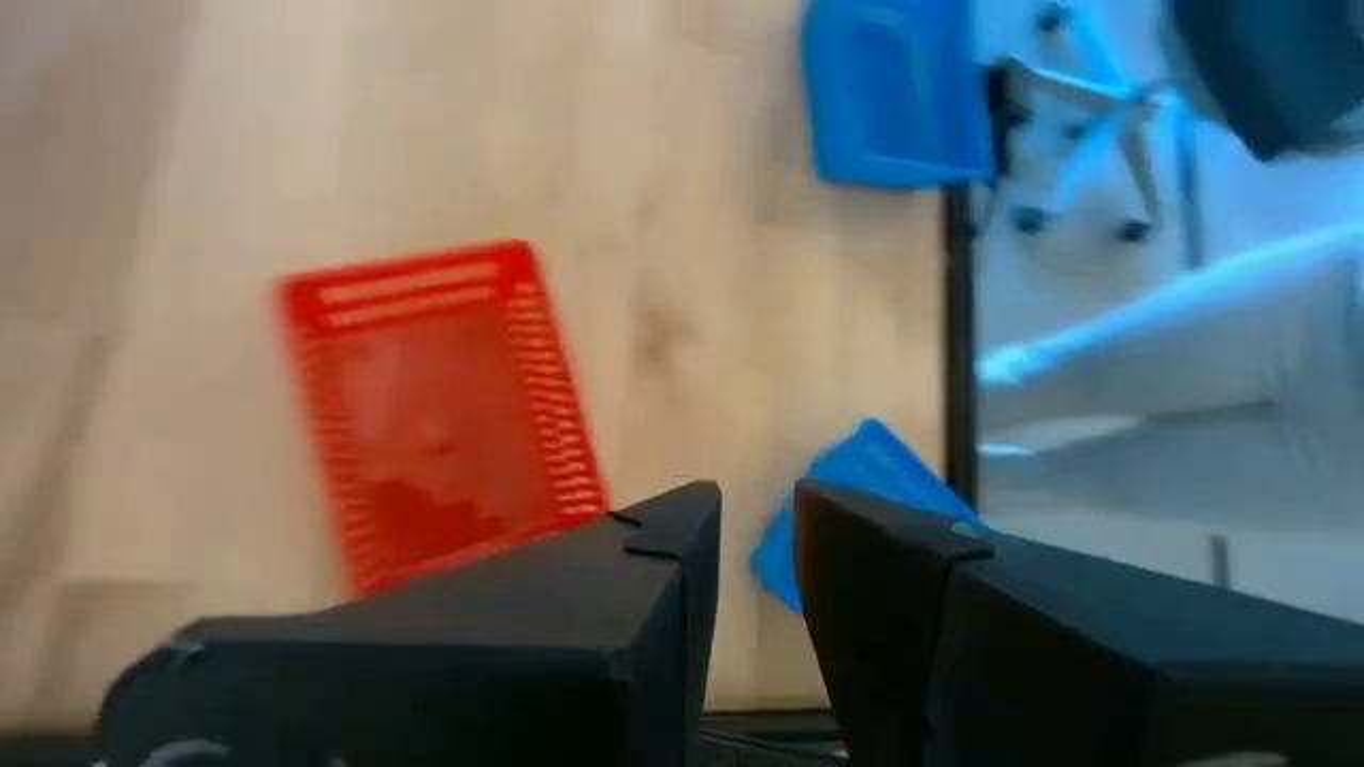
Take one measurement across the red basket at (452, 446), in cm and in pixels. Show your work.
Physical size ≈ 12.8 cm
Edges: (314, 439), (565, 365)
Apparent size = sqrt((565 - 314)^2 + (439 - 365)^2) = 262 px
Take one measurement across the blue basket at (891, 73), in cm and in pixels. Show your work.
Physical size ≈ 12.3 cm
Edges: (808, 99), (982, 83)
Apparent size = sqrt((982 - 808)^2 + (99 - 83)^2) = 175 px
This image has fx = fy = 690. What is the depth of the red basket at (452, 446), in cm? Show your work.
Depth = focal length * physical size / apparent size = 690 * 12.8 / 262 = 33.7 cm
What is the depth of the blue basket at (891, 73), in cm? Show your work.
Depth = focal length * physical size / apparent size = 690 * 12.3 / 175 = 48.5 cm
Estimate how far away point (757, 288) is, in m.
0.449
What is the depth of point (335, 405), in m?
0.330
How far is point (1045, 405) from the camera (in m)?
0.998
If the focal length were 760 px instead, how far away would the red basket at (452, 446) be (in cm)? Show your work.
Depth = focal length * physical size / apparent size = 760 * 12.8 / 262 = 37.1 cm
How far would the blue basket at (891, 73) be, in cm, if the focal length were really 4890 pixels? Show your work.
Depth = focal length * physical size / apparent size = 4890 * 12.3 / 175 = 343.7 cm
